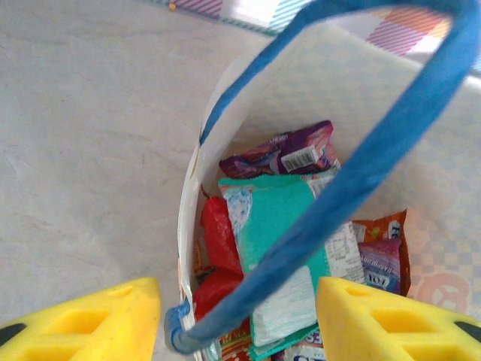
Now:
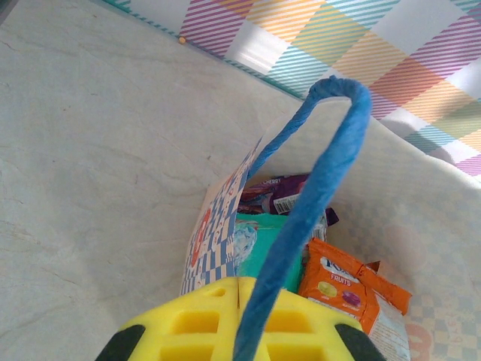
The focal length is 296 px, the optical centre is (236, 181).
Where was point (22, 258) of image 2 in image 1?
[46, 247]
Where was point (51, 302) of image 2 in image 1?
[79, 284]
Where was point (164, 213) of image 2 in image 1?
[175, 189]
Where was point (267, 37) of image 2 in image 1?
out of view
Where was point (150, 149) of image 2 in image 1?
[153, 126]
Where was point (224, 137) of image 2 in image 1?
hidden
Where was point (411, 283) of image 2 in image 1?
[443, 229]
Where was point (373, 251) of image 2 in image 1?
[398, 199]
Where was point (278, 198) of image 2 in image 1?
[285, 154]
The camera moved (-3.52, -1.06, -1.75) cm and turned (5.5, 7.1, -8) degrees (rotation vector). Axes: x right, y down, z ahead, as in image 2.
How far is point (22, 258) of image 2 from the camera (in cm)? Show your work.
Same point in image 1: (46, 247)
Lens distortion: small
With the camera's turn undone = (46, 247) rotated by (-5.5, -7.1, 8) degrees = (-27, 252)
Disparity in x = -27 - 22 = -49 px
Pixels from centre = -27 - 236 = -263 px
Depth = (focal length * move right - pixels from centre * move ahead) / disparity = (296 * (-3.52) - (-263) * (-1.75)) / (-49) = (-1041.92 - 460.25) / (-49) = -1502.17 / (-49) = 30.7 cm
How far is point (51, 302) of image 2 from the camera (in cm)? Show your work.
Same point in image 1: (79, 284)
Lens distortion: small
With the camera's turn undone = (79, 284) rotated by (-5.5, -7.1, 8) degrees = (4, 298)
Disparity in x = 4 - 51 = -47 px
Pixels from centre = 4 - 236 = -232 px
Depth = (focal length * move right - pixels from centre * move ahead) / disparity = (296 * (-3.52) - (-232) * (-1.75)) / (-47) = (-1041.92 - 406) / (-47) = -1447.92 / (-47) = 30.8 cm
